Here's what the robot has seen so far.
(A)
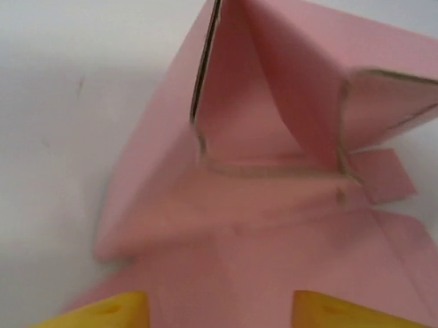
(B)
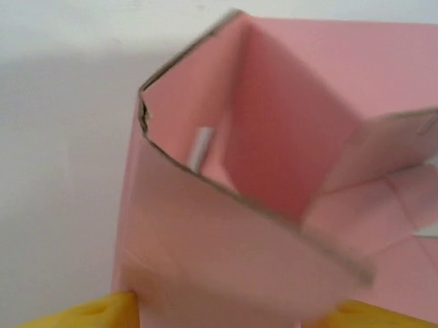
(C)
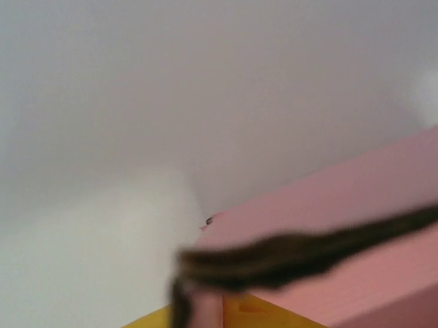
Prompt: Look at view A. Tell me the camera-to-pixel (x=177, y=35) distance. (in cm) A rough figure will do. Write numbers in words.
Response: Twenty-two centimetres

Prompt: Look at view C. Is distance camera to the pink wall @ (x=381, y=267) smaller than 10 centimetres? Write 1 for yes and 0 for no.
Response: 0

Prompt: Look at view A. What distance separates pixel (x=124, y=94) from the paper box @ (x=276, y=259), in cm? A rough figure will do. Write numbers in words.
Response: Eleven centimetres

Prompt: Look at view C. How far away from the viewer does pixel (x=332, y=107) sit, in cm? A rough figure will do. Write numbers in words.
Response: Twenty-one centimetres

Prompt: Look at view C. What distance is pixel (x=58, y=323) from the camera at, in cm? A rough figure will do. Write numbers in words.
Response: Nineteen centimetres

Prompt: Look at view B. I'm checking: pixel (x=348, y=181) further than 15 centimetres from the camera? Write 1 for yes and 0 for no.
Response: 1

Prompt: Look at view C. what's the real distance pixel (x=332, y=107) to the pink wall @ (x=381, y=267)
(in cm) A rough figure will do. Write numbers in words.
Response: Ten centimetres

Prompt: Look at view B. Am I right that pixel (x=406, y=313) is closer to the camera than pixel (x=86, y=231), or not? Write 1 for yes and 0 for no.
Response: 0

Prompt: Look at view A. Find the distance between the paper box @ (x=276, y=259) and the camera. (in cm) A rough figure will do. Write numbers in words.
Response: Fifteen centimetres

